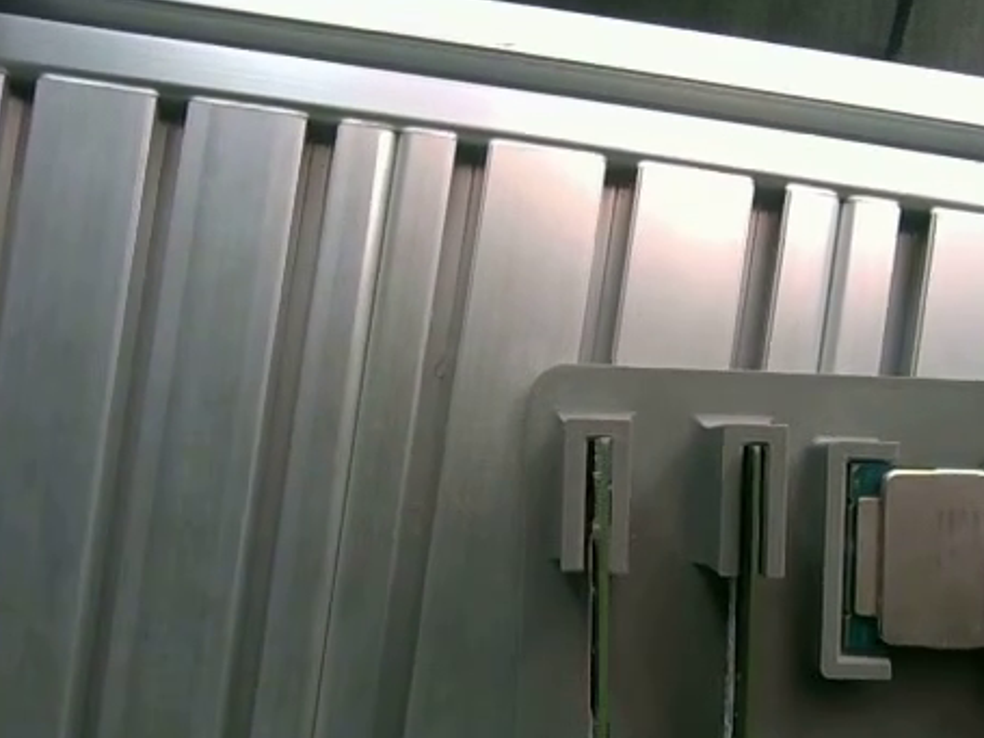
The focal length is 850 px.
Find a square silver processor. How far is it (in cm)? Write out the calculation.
Position in the image: (956, 555)
Edge pixels: (958, 470), (958, 648)
Span in the image = 648 - 470 = 178 px
Actual span ≈ 4.3 cm
Distance from the camera = focal length * actual span / span in the image = 850 * 4.3 / 178 = 20.5 cm
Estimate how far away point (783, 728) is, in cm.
21.8
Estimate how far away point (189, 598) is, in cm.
21.9
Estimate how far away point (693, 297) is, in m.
0.223
